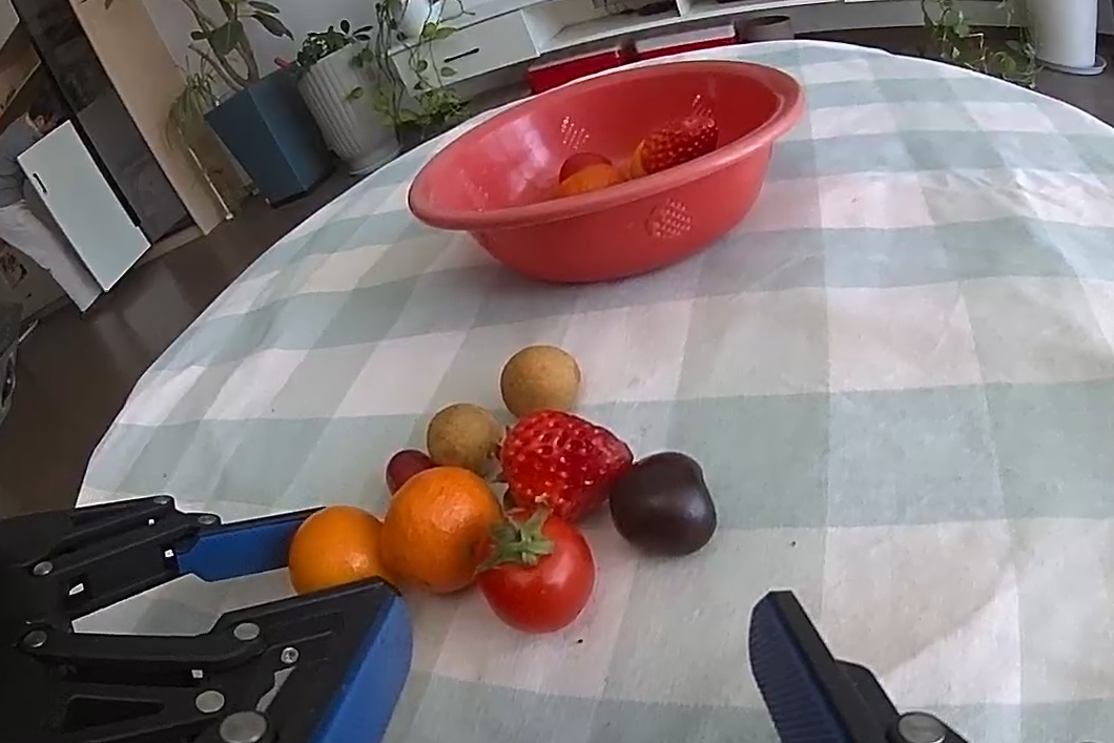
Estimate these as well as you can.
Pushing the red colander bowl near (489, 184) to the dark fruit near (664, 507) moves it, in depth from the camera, closer
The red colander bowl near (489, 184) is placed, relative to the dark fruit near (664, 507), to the left in this shot.
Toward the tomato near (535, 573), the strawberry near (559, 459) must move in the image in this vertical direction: down.
